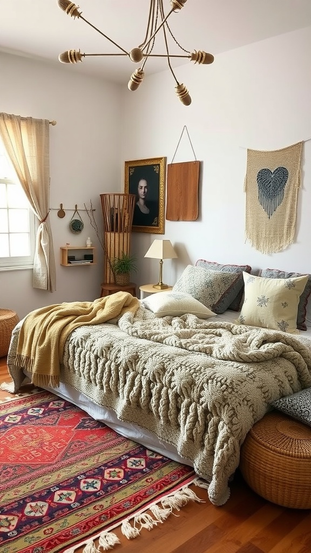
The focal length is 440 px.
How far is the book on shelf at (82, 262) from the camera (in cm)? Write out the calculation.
Edges: (67, 262), (93, 261)
Physical span ≈ 27.7 cm
Apparent span = √((93 - 67)² + (262 - 261)²) = 26 px
Depth = focal length × physical span / apparent span = 440 × 27.7 / 26 = 468.8 cm
